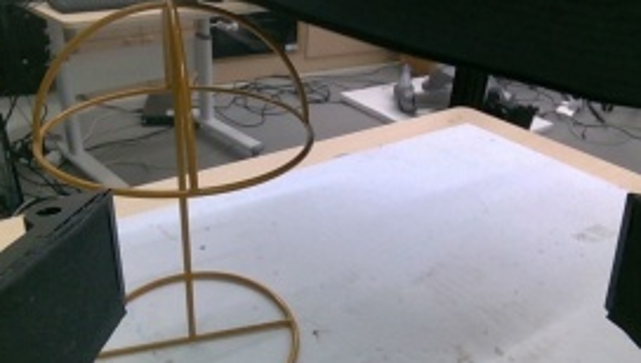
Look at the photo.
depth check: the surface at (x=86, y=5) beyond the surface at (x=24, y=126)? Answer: Nope
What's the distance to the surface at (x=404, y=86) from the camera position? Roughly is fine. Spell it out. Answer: Two hundred sixty-eight centimetres
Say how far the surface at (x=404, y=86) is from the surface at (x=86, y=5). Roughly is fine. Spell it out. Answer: One hundred sixty-four centimetres
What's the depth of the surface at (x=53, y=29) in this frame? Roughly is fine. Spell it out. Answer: One hundred sixty-four centimetres
